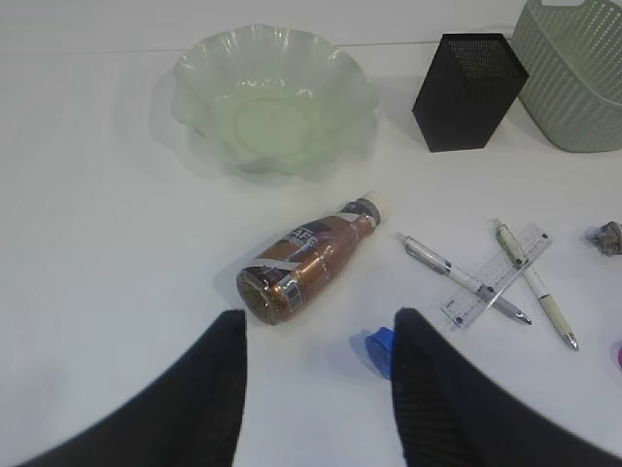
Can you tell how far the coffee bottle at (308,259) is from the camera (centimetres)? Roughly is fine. approx. 40 centimetres
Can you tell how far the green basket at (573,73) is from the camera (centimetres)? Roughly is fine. approx. 54 centimetres
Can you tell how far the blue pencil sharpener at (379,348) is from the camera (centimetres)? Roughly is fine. approx. 39 centimetres
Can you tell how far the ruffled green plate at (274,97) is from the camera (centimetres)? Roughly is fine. approx. 57 centimetres
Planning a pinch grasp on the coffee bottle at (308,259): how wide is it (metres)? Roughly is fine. approx. 0.05 metres
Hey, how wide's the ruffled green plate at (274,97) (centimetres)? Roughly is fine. approx. 21 centimetres
